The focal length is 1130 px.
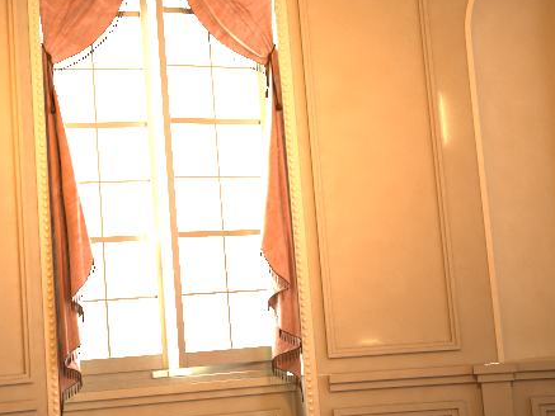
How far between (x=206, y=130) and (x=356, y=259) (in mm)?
1075

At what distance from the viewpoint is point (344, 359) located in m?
6.03

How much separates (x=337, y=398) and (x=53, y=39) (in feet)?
7.86

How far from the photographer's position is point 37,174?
561cm

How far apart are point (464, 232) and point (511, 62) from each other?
109 cm

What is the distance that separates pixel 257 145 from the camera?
20.8 feet

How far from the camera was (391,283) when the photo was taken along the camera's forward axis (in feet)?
20.0

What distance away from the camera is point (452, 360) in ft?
19.8

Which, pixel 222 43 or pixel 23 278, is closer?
pixel 23 278

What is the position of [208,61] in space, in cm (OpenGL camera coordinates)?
(-38, 82, -623)

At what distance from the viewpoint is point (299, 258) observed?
6052 millimetres

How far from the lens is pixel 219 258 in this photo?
6.12m

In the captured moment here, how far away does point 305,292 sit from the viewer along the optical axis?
19.8 feet

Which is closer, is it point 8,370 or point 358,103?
point 8,370

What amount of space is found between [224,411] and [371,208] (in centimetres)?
135

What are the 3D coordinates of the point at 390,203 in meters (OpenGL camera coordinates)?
(0.60, 0.03, -6.13)

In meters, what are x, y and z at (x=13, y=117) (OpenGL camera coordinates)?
(-1.33, 0.46, -5.56)

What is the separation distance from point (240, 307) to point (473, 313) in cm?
123

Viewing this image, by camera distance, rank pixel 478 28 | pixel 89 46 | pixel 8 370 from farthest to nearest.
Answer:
pixel 478 28
pixel 89 46
pixel 8 370

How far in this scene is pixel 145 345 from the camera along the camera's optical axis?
19.6ft

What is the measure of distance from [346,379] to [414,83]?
5.38 feet

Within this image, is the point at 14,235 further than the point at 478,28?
No

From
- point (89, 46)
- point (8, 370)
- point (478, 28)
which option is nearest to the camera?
point (8, 370)
